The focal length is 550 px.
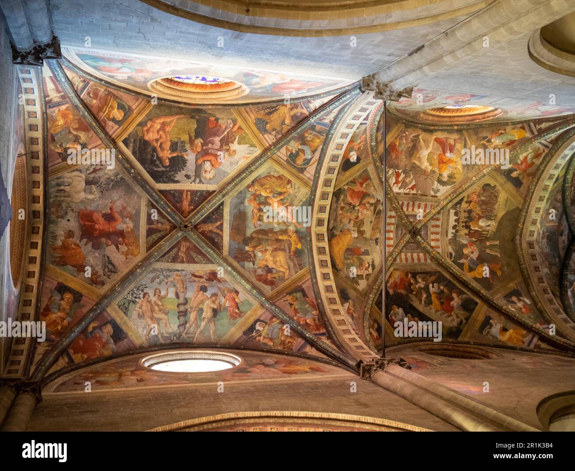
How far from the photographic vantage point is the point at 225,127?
37.9ft

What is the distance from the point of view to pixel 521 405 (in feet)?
27.4

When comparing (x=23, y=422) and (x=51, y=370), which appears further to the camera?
(x=51, y=370)

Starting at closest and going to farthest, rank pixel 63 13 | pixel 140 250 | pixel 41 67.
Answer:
pixel 63 13, pixel 41 67, pixel 140 250

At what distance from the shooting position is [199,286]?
12242 millimetres

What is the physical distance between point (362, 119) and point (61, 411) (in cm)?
757

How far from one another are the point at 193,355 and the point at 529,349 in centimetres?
789

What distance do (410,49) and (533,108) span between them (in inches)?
177

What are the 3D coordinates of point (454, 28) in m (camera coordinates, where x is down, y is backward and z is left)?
(-2.68, -7.16, -2.17)

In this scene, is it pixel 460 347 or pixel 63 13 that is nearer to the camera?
pixel 63 13

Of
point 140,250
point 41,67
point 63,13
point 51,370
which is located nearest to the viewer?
point 63,13

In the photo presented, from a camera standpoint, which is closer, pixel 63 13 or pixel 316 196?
pixel 63 13

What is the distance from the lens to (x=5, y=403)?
8094 mm

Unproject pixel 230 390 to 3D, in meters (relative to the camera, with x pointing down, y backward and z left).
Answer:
(2.63, -9.36, 0.97)

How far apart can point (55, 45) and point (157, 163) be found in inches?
180

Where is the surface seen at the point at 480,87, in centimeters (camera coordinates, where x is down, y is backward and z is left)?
(-235, -879, -308)

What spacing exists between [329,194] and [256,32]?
19.2 ft

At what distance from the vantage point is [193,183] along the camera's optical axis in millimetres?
12078

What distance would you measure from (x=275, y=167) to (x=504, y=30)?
6237mm

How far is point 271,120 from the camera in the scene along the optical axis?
37.5 feet

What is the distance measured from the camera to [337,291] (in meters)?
12.7

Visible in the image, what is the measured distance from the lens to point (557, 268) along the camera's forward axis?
578 inches

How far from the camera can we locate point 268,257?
12.7 meters
